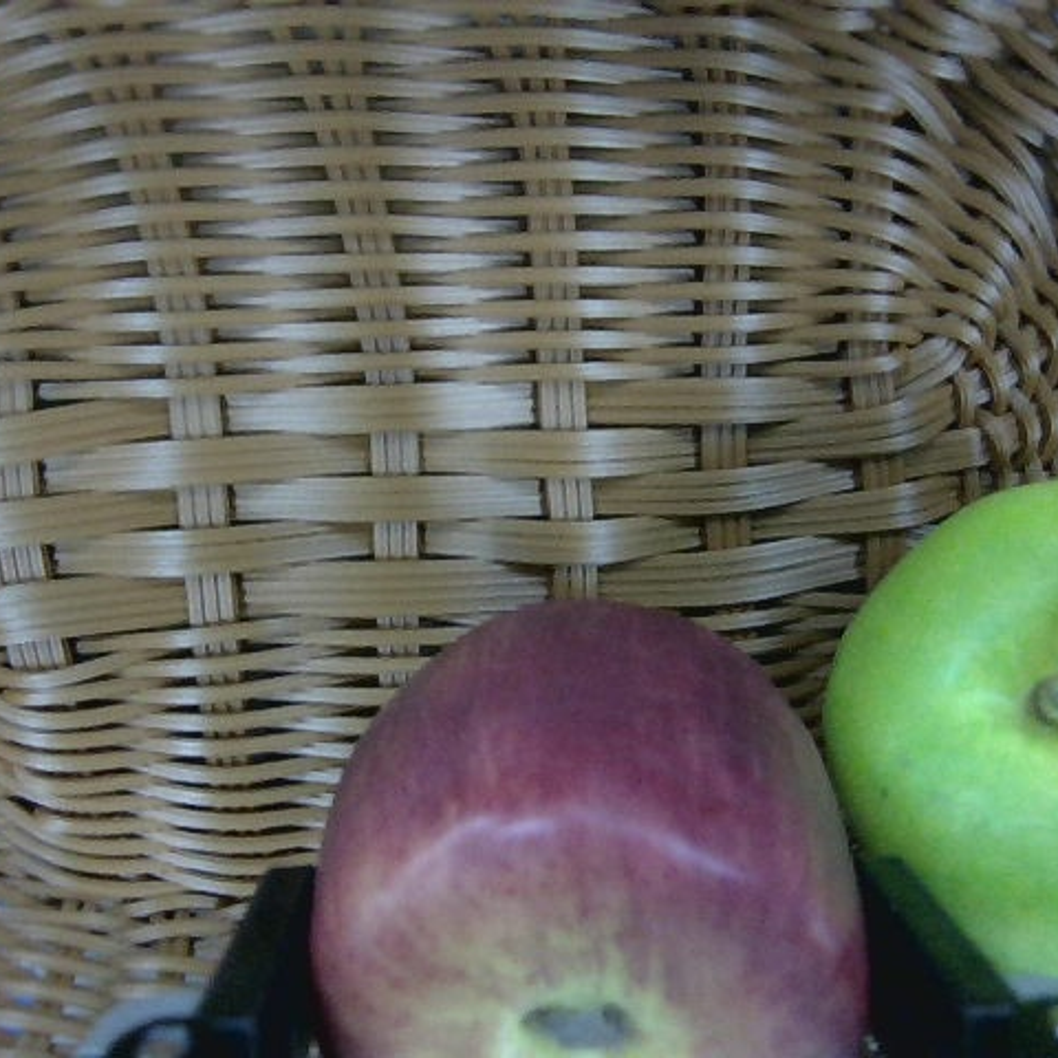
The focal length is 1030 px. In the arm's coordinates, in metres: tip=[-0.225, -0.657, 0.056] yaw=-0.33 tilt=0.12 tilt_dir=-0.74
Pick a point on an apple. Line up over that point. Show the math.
Apple: at (585, 854)
Spot straight below the gripper: (539, 780)
Gap right in the image ≈ -0.006 m (measured parallel to the ground, though from here the point appears right of the landing spot)
Gap up in the image ≈ 0.027 m (measured parallel to the ground, though from here the point appears below the landing spot)
Image right, in the arm's axes = (cos(yaw), sin(yaw)) = (cos(-0.33), sin(-0.33)) = (0.946, -0.324)
Image up, in the arm's axes = (-sin(yaw), cos(yaw)) = (0.324, 0.946)
Move = gap right · image right + gap up · image up = -0.006 · (0.946, -0.324) + 0.027 · (0.324, 0.946) = (0.003, 0.027) m
New position = tip + move = (-0.225, -0.657) + (0.003, 0.027) = (-0.222, -0.630) m
Distance to move = √(0.003² + 0.027²) = 0.027 m
Already lined up (within 0.02 m)? 0.027 ≥ 0.02, so no
